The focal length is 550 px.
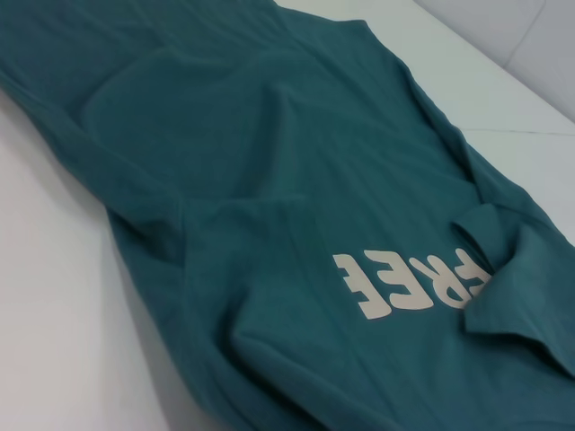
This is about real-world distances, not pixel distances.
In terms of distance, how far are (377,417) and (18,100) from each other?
0.294m

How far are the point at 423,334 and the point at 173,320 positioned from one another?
0.517 ft

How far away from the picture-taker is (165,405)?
242 millimetres

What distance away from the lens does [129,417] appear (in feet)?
0.763

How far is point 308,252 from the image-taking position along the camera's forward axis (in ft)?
1.121

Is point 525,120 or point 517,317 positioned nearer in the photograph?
point 517,317

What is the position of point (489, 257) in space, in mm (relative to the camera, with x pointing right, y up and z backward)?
(162, -30, -431)

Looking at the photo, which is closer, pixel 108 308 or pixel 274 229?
pixel 108 308

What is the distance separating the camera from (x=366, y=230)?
40.2cm

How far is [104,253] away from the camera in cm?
29.5

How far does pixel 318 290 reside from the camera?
32.4cm

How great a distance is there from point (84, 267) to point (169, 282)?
0.045 metres

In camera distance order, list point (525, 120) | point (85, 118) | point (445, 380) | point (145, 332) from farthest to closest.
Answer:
point (525, 120), point (85, 118), point (445, 380), point (145, 332)

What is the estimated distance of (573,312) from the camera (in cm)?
41.2

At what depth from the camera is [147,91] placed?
433 mm

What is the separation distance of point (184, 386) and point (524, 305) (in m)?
0.231

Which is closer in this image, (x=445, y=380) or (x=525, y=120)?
(x=445, y=380)

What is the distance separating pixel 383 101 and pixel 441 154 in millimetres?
97

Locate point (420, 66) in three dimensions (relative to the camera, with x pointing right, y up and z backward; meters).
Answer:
(0.195, 0.215, -0.779)

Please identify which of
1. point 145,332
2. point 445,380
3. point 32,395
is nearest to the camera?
point 32,395

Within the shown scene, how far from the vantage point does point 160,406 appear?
0.241m

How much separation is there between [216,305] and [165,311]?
0.085 ft

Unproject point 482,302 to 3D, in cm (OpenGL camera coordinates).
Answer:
(13.0, -5.4, -35.9)
